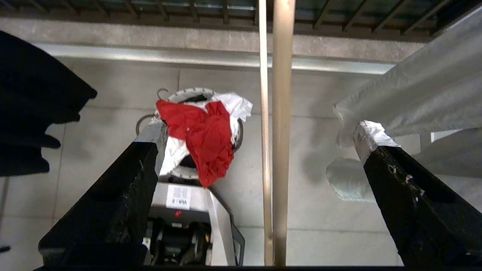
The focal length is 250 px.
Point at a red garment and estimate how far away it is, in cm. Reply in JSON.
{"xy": [200, 127], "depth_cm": 91.3}
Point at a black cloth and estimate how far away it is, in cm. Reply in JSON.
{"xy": [46, 94], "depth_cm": 63.6}
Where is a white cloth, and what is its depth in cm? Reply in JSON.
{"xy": [238, 106], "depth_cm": 95.6}
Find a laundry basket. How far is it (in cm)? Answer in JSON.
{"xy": [198, 94], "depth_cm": 100.2}
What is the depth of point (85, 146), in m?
1.299
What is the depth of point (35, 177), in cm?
128.8
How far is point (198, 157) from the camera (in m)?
0.923
